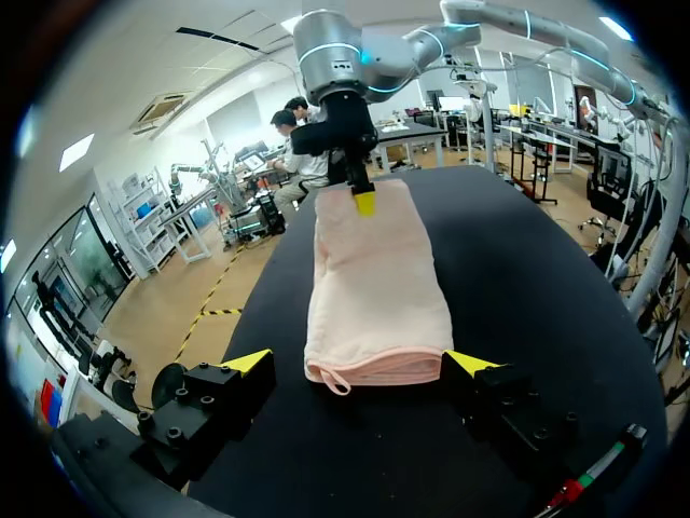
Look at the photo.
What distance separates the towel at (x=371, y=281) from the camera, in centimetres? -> 31.6 centimeters
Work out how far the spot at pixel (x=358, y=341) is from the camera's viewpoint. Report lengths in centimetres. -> 24.4 centimeters
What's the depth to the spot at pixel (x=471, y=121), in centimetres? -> 217.2 centimeters
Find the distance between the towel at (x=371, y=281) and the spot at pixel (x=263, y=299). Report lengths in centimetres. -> 21.9 centimeters
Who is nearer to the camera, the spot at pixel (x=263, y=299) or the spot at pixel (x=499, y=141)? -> the spot at pixel (x=263, y=299)
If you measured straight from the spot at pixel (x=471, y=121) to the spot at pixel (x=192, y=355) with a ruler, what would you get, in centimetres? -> 377.9 centimeters
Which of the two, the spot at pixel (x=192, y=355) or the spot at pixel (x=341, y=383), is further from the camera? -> the spot at pixel (x=192, y=355)
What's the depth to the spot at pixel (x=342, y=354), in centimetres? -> 23.4 centimeters
